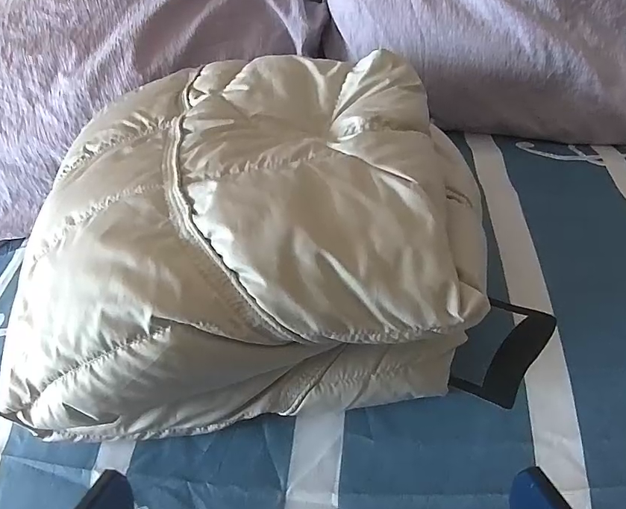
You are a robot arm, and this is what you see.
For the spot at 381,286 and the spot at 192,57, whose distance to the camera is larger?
Of the spot at 381,286 and the spot at 192,57, the one farther from the camera is the spot at 192,57.
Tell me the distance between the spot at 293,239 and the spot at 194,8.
The Euclidean distance from the spot at 293,239 to the spot at 194,8 measures 33.5 cm.
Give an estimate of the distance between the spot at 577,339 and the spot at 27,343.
The actual distance between the spot at 577,339 and the spot at 27,343 is close to 32.2 cm.
